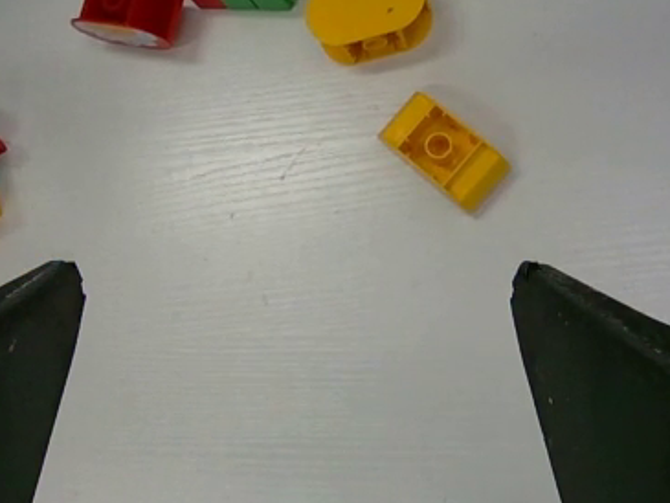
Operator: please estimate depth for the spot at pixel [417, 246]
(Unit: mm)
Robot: 374 millimetres
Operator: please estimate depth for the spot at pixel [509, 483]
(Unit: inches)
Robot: 13.9 inches
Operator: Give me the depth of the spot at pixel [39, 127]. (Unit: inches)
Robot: 17.2 inches
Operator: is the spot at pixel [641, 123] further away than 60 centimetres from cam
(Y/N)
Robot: N
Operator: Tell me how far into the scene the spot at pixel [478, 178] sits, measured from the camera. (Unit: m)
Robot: 0.351 metres
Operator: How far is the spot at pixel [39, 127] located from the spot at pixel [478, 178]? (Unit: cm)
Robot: 27.1 centimetres
